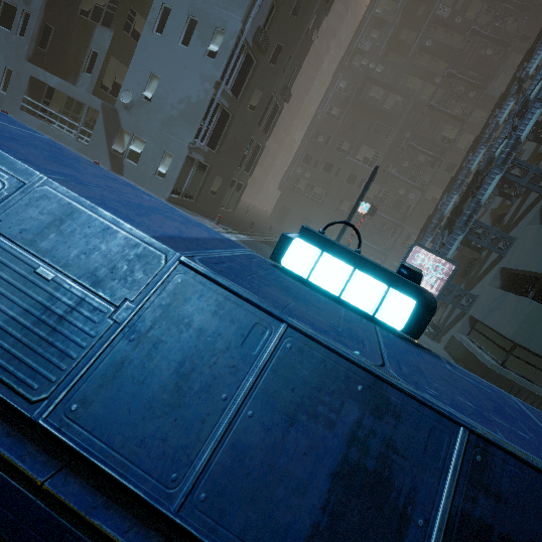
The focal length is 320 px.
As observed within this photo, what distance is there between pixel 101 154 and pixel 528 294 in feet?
66.9

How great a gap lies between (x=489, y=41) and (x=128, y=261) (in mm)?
45094

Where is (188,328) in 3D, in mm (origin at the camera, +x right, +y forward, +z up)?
(-388, 1559, -278)

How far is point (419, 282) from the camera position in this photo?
2407mm

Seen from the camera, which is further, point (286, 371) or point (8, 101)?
point (8, 101)

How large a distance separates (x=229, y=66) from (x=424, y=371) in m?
16.9

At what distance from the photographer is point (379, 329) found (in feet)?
7.72

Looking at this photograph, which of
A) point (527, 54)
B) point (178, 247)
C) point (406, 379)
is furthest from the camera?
point (527, 54)

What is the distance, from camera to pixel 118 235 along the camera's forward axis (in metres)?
1.77

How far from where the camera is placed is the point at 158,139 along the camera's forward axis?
16196 mm

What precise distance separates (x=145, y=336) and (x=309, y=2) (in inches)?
967

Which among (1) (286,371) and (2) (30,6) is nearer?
(1) (286,371)

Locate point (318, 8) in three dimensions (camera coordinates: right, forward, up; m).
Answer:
(3.11, 20.68, 16.80)

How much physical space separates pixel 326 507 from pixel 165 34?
19.5 metres

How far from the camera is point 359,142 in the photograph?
122ft

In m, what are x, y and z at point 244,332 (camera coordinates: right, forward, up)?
(-0.13, 1.57, -0.30)

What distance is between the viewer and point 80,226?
1.78m

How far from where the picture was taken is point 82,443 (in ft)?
4.32

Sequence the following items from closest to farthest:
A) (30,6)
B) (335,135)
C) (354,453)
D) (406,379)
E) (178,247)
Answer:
(354,453)
(406,379)
(178,247)
(30,6)
(335,135)

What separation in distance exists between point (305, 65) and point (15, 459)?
2826 inches

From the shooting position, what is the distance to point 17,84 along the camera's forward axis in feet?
59.1

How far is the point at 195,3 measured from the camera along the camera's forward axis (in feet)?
49.7

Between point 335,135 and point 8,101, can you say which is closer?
point 8,101
